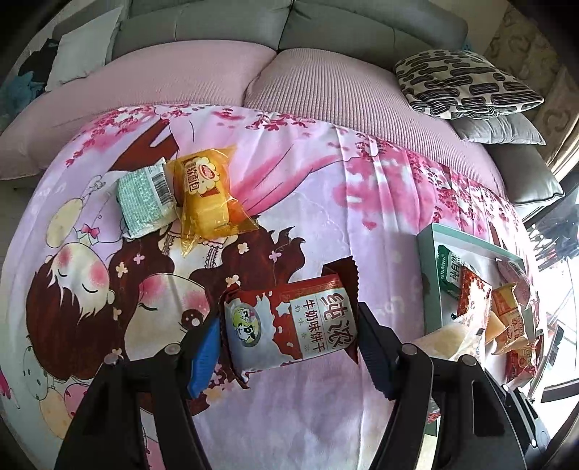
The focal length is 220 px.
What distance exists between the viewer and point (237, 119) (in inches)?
10.64

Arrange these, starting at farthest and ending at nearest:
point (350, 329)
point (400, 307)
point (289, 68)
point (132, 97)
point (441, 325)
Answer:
1. point (289, 68)
2. point (132, 97)
3. point (400, 307)
4. point (441, 325)
5. point (350, 329)

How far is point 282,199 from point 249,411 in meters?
0.20

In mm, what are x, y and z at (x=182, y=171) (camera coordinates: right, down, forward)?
(-93, -67, 171)

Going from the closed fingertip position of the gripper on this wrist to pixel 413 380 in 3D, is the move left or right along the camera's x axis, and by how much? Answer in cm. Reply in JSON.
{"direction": "right", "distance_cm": 4.2}

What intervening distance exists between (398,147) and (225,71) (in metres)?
0.41

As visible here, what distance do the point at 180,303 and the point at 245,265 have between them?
2.55 inches

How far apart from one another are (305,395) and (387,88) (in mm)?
626

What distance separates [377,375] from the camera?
0.08m

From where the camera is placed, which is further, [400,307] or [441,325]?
[400,307]

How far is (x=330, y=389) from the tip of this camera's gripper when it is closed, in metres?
0.09

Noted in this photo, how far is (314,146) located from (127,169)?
0.23 meters

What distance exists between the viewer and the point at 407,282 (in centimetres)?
20.7

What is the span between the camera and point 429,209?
260 millimetres

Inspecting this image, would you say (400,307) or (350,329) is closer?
(350,329)

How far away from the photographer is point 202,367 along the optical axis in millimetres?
74

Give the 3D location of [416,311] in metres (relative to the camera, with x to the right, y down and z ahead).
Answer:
(0.132, 0.064, 0.195)

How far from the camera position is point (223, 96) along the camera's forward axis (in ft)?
1.11

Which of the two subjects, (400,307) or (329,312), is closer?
(329,312)

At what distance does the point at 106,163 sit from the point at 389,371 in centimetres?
33.2

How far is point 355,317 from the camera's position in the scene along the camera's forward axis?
105 mm

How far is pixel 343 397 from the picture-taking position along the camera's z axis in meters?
0.15

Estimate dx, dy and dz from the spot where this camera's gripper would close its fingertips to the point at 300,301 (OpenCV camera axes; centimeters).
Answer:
(0.6, -0.9, -2.5)

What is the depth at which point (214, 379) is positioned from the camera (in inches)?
5.68

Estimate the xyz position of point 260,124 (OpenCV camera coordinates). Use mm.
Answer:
(-39, -171, 270)

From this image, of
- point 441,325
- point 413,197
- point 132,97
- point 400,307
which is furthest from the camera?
point 132,97

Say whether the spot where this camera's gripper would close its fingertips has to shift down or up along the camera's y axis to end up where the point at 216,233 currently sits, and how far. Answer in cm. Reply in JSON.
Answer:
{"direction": "up", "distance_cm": 4.7}
